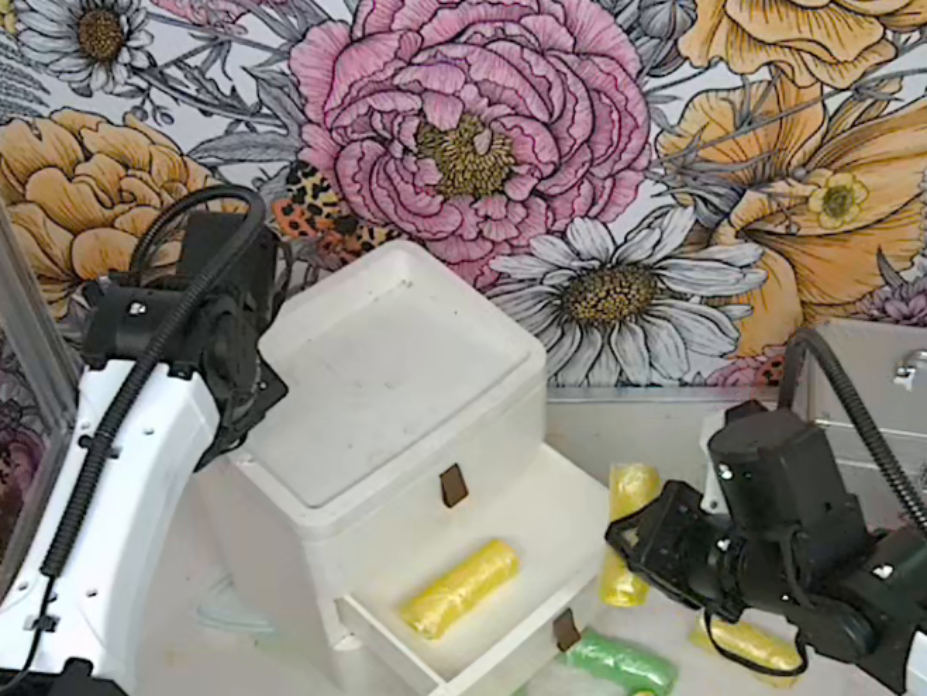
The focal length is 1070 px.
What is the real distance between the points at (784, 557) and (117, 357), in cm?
38.3
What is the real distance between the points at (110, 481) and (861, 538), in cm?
41.5
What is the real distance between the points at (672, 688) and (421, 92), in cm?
59.9
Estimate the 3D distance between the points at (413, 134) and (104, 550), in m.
0.633
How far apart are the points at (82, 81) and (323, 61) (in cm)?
22.4
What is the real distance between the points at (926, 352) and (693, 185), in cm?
28.3
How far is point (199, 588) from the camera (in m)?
1.071
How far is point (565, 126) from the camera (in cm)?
102.0
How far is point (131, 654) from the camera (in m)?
0.535
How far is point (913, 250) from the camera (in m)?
1.139
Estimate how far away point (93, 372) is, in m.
0.579
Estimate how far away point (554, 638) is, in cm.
90.0
